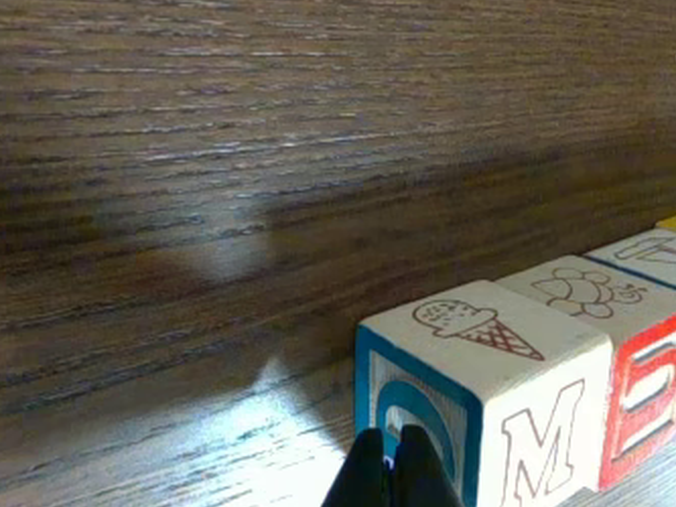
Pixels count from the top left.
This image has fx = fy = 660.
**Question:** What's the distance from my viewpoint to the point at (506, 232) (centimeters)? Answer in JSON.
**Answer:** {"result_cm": 12.8}

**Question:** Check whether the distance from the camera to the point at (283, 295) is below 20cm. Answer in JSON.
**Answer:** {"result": true}

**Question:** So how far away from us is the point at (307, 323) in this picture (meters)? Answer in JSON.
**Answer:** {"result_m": 0.106}

